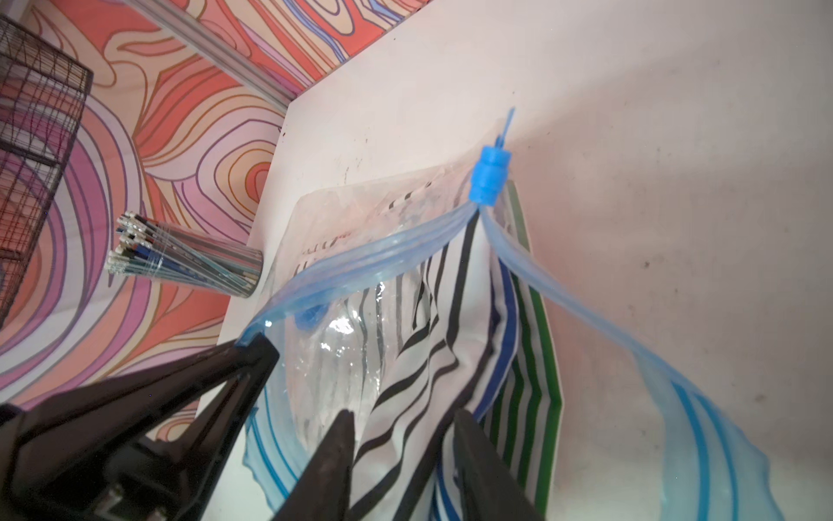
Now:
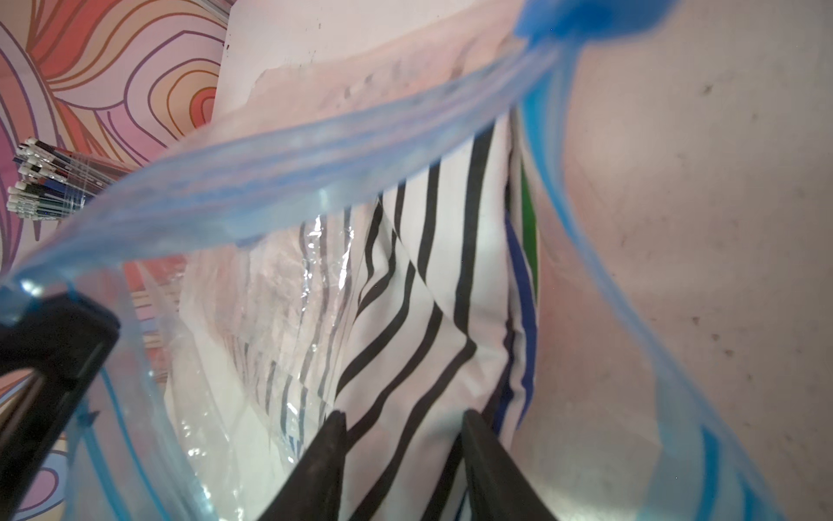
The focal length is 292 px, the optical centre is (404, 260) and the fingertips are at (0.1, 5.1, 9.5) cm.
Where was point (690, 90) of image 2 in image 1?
[635, 263]
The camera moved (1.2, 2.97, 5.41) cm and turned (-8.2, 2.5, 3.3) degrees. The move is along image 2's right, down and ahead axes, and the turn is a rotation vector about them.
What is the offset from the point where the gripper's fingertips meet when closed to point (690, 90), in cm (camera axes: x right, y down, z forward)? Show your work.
Same point in image 1: (635, 263)
Lens distortion: small, but non-square pixels can throw off triangulation
Depth ≈ 10.8 cm
Right of the camera ≈ 10.6 cm
Down from the camera ≈ -5.9 cm
From the fingertips = (right, down, depth) - fingertips = (10.6, -5.9, 10.8) - (0.1, 5.1, 9.5) = (10.5, -11.0, 1.3) cm
If I closed now, would that point be between the fingertips? no
